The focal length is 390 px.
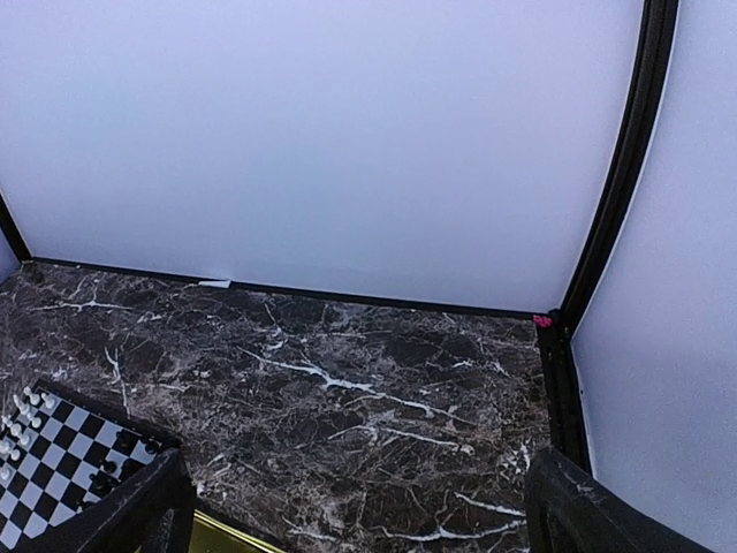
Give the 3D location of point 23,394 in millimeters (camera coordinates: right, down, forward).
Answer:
(-525, 184, 447)

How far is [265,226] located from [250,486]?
36.6 centimetres

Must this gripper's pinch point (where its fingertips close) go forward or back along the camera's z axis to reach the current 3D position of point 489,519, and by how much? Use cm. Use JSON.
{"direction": "forward", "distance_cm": 24.8}

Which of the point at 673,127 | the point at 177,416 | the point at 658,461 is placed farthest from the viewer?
the point at 177,416

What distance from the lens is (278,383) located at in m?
0.49

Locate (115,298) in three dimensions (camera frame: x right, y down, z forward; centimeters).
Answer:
(-43.2, 3.8, 61.4)

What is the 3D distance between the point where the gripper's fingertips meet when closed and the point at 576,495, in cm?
5.4

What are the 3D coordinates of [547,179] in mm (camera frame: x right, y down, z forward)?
(240, -125, 451)

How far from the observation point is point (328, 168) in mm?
503

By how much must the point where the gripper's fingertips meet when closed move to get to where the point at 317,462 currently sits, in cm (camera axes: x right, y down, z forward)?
(-4.5, 15.2, 30.8)

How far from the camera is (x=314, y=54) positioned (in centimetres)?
40.9

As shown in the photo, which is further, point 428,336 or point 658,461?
point 428,336

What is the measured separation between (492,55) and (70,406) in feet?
2.26

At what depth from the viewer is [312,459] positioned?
406 mm

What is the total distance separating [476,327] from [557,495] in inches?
19.25

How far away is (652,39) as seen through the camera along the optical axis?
287 mm

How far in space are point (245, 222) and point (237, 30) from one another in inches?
11.20

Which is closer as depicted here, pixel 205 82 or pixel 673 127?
pixel 673 127

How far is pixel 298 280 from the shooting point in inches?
25.06

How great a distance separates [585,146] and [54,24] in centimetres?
78.6

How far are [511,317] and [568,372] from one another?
0.12 m

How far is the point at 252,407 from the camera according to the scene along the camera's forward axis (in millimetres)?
459

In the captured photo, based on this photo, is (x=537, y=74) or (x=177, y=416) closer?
(x=537, y=74)

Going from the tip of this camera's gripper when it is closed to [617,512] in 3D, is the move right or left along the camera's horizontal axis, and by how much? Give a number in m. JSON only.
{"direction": "right", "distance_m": 0.052}

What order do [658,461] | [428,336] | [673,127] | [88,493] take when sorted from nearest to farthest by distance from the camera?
[658,461], [673,127], [88,493], [428,336]

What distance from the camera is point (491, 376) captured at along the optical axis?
482 mm

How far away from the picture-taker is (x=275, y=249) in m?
0.61
